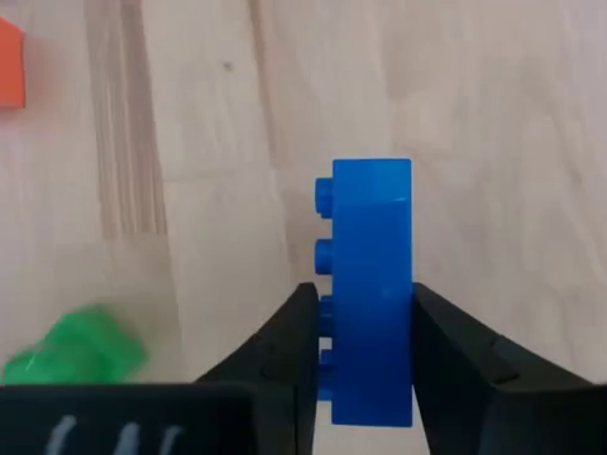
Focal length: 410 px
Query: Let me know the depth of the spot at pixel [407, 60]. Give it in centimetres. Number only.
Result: 15.8
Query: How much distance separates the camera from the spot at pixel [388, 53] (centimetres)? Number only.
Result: 15.9
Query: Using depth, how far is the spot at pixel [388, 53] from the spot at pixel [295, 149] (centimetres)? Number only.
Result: 5.3
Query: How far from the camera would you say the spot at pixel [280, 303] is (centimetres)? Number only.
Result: 15.9
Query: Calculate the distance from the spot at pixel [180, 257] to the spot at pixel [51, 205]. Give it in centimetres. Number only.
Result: 5.7
